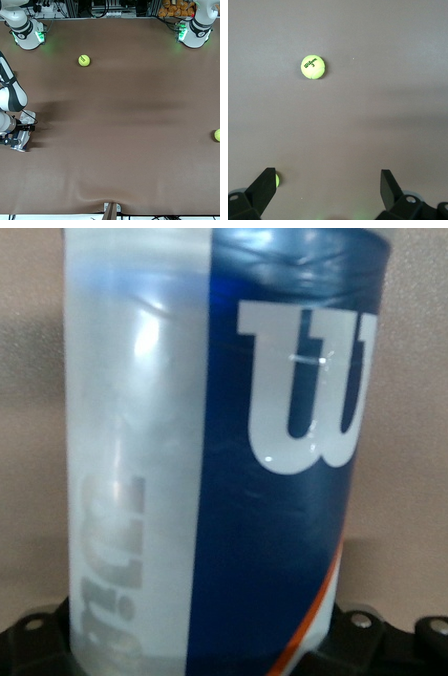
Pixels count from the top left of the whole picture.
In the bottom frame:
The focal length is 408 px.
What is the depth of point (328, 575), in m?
0.10
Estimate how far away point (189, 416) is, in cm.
7.7
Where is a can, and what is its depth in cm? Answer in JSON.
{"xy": [228, 435], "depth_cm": 7.8}
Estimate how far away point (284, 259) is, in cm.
7.3
